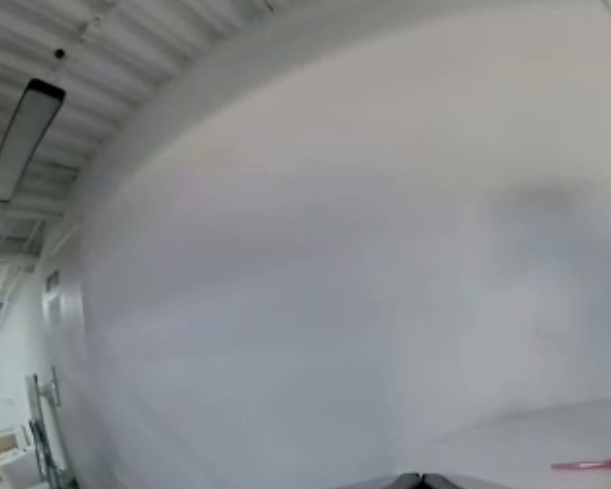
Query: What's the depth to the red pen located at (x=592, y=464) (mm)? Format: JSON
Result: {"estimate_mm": 258}
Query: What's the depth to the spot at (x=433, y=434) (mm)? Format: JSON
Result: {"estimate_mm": 635}
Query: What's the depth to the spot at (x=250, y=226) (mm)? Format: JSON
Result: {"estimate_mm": 1126}
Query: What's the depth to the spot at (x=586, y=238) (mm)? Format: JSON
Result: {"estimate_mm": 524}
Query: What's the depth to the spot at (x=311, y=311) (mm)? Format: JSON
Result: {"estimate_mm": 922}
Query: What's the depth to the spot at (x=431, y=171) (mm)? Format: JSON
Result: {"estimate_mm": 795}
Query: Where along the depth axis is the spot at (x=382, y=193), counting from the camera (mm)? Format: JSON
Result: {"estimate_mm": 863}
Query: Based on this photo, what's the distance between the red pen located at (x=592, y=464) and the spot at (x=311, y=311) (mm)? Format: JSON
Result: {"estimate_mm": 838}
